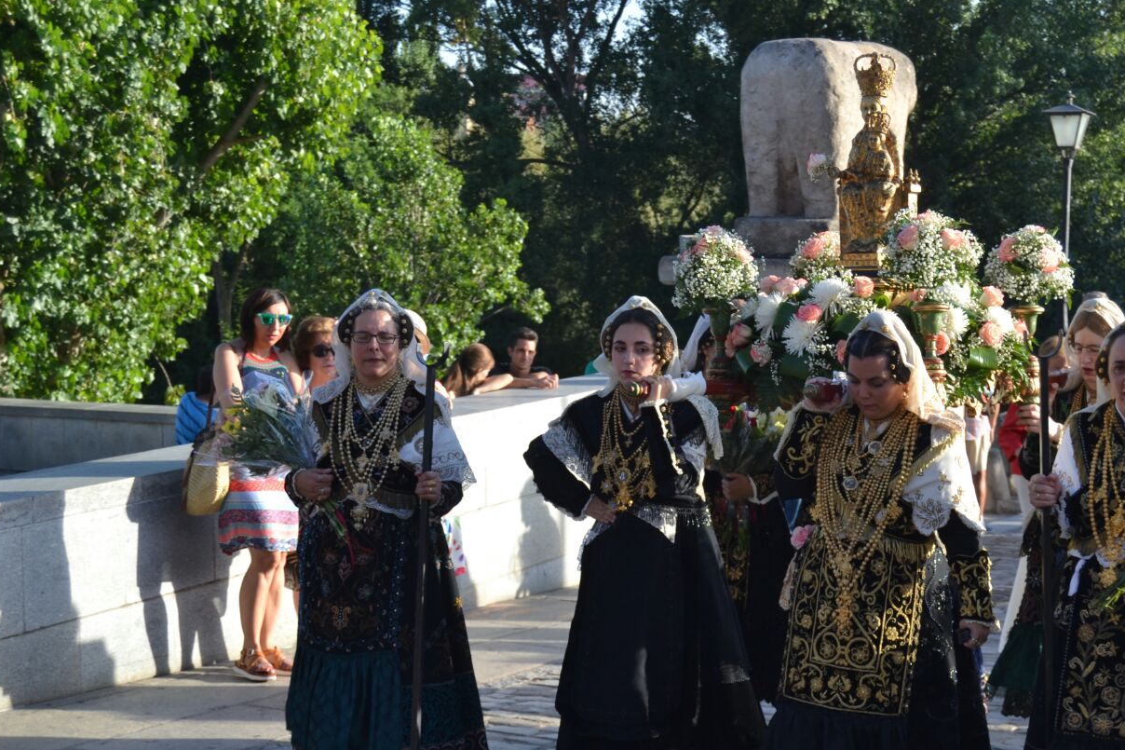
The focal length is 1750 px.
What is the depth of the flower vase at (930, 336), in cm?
654.7
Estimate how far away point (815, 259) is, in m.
7.277
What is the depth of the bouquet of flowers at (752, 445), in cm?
681.6
